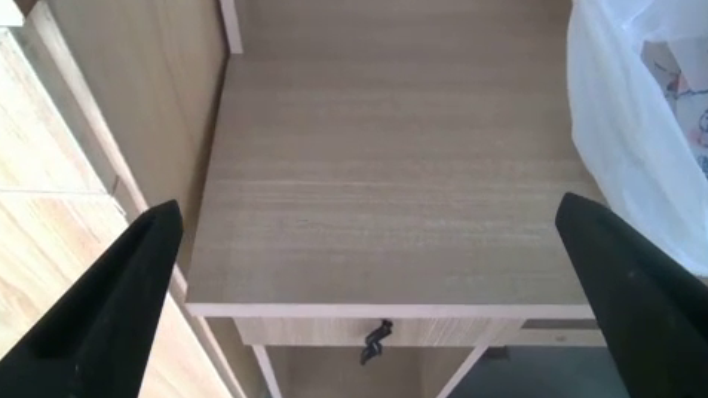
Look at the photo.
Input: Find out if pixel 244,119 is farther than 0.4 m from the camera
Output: yes
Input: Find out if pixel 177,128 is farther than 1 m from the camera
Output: no
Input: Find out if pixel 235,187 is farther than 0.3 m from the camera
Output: yes
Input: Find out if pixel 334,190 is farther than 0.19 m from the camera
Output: yes
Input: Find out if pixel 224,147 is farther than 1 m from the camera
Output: no
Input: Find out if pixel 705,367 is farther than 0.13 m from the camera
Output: no
